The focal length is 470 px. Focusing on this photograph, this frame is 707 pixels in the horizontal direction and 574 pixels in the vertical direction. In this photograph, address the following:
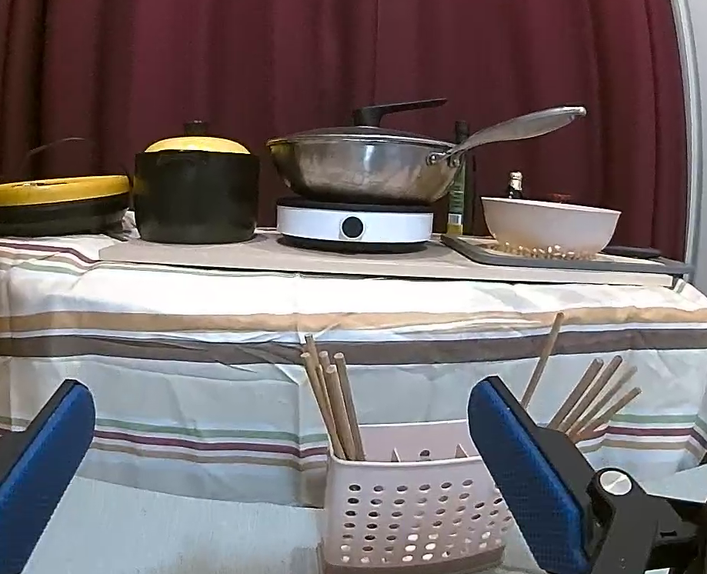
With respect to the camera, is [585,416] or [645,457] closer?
[585,416]

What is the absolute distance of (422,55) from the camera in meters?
0.994

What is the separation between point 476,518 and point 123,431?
18.36 inches

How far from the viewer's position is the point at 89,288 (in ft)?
1.827

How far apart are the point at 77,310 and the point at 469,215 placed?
769mm

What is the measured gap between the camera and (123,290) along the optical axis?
1.837 feet

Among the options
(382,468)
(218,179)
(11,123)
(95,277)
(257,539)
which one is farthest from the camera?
(11,123)

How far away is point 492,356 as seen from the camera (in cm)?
56.6

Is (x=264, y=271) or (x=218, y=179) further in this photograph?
(x=218, y=179)

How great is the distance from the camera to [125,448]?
1.903ft

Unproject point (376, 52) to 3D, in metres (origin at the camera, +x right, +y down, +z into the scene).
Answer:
(0.065, -0.522, 0.977)

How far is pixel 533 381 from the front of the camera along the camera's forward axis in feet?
1.405

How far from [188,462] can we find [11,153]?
88.2 centimetres

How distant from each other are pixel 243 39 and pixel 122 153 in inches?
15.50

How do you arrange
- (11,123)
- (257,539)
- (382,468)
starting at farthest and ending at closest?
(11,123), (257,539), (382,468)

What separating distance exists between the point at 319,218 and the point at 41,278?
0.412 meters

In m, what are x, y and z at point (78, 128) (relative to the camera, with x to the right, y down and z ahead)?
(-0.658, -0.383, 0.963)

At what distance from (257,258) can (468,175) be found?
0.517m

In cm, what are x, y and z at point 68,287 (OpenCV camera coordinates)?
(-38.0, 0.5, 55.5)

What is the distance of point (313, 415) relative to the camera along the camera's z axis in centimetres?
57.2

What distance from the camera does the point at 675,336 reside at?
1.873 ft

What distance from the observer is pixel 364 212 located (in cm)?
65.2

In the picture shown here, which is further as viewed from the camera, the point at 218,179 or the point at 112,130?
the point at 112,130
